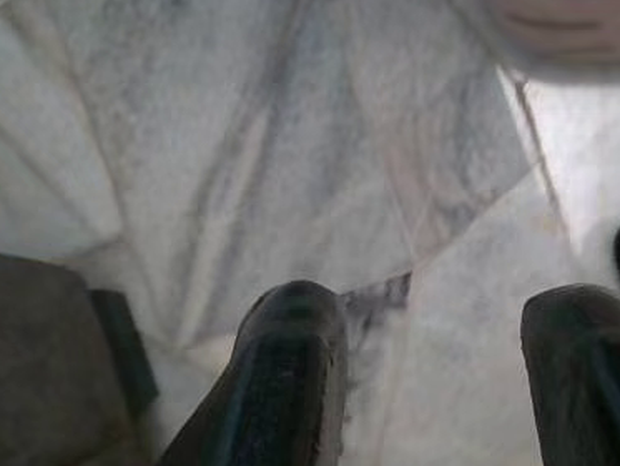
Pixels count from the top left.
(1) Between the point at x=471, y=212 and the point at x=552, y=445, which is further from where the shot was taken?
Solution: the point at x=471, y=212
(2) Between the point at x=457, y=104 and the point at x=5, y=213, which is further from where the shot was taken?
Solution: the point at x=5, y=213
(3) Between the point at x=614, y=90 and the point at x=200, y=34, which is further from where the shot was taken?
Solution: the point at x=200, y=34
